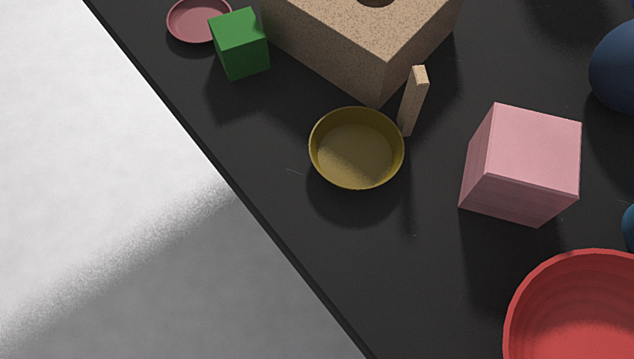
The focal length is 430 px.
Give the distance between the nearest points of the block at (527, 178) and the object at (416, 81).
0.04m.

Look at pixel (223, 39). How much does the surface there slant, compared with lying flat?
0 deg.

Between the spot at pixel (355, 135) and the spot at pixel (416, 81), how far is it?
0.06m.

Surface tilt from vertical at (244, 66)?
0 deg.

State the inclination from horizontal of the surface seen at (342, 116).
69 deg.

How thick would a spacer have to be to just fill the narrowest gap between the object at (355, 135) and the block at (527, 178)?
0.04m.

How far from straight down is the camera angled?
26 deg.

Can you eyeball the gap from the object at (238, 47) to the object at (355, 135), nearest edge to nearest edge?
0.07m.

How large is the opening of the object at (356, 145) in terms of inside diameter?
0.06m.

